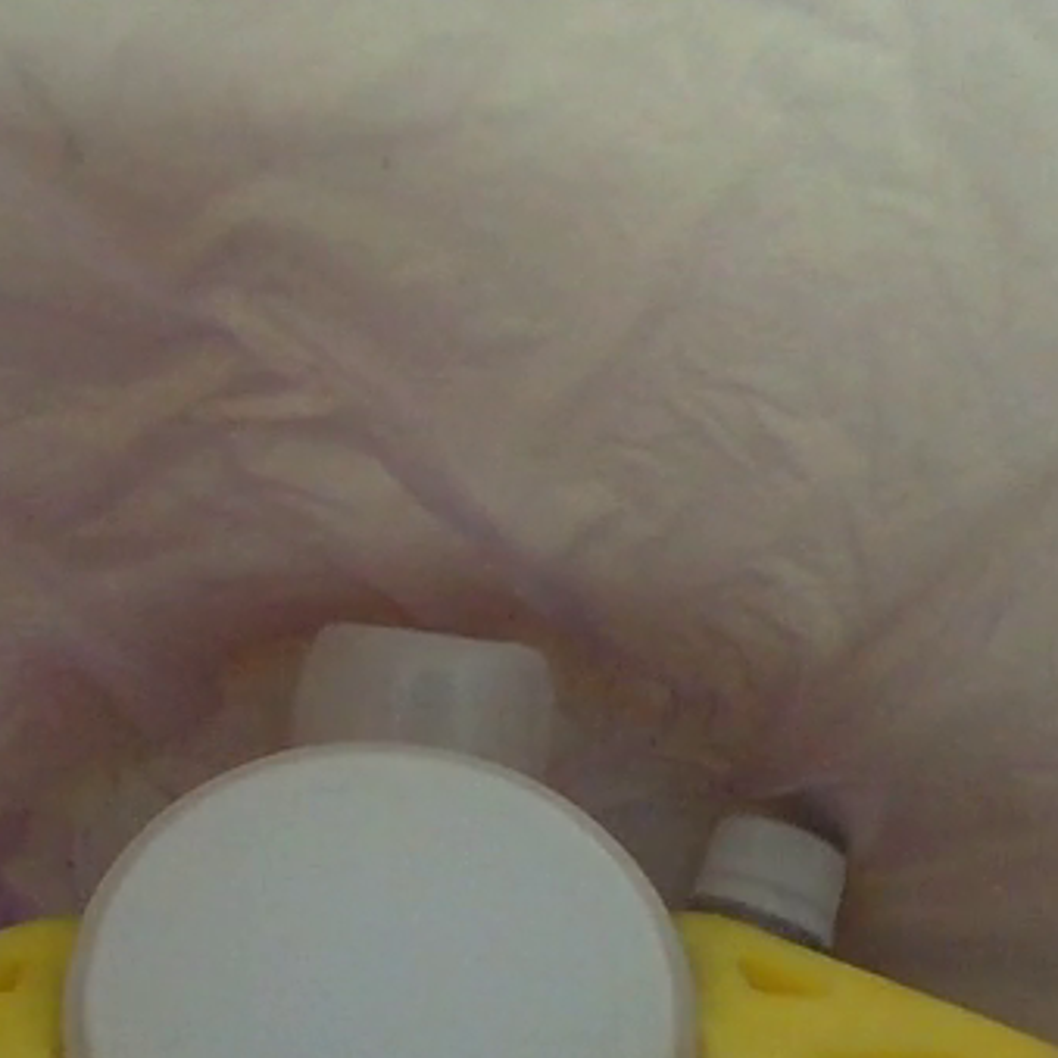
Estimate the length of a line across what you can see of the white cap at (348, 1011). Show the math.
Real size ≈ 3.7 cm
Edges: (67, 1011), (691, 1011)
Size in pixels = 691 − 67 = 624 px
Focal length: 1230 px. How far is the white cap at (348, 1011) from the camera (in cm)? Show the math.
Depth = focal length × real size ÷ size in pixels = 1230 × 3.7 ÷ 624 = 7.3 cm
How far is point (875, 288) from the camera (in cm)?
14.1
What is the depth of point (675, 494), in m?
0.197
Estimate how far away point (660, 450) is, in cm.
18.6
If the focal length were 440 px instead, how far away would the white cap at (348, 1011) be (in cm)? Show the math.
Depth = focal length × real size ÷ size in pixels = 440 × 3.7 ÷ 624 = 2.6 cm
